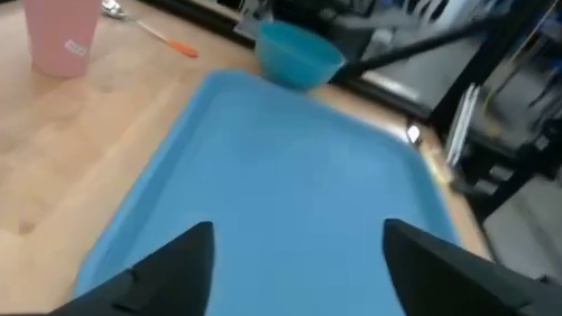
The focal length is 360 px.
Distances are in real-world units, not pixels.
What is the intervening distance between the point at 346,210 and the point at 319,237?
66 millimetres

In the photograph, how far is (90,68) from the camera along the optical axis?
1.458 ft

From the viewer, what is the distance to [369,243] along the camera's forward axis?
0.384 m

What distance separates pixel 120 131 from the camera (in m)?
0.376

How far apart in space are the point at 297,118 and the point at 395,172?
0.530 ft

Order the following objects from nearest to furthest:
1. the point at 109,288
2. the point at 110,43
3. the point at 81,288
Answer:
1. the point at 109,288
2. the point at 81,288
3. the point at 110,43

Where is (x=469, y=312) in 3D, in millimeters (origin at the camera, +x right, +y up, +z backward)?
(36, -29, -70)

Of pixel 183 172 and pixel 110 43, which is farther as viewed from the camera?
pixel 110 43

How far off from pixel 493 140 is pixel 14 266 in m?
0.811

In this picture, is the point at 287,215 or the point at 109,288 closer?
the point at 109,288

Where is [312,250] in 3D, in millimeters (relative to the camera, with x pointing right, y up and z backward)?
(29, -88, -345)

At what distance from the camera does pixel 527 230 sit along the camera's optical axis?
7.668ft

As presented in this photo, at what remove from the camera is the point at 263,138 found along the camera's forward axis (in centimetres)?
46.5

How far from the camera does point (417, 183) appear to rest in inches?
20.37

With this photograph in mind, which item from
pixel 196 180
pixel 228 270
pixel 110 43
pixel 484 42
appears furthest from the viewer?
pixel 484 42

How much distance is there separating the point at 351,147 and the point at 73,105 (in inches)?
14.36

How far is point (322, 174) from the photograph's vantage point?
453mm

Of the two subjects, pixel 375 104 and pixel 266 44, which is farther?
pixel 375 104

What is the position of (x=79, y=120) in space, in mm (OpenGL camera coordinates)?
(-209, 39, -364)

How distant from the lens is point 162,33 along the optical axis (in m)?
0.605

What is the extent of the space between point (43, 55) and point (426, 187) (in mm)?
498

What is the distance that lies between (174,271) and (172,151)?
0.986 feet

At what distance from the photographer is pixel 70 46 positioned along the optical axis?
1.267ft
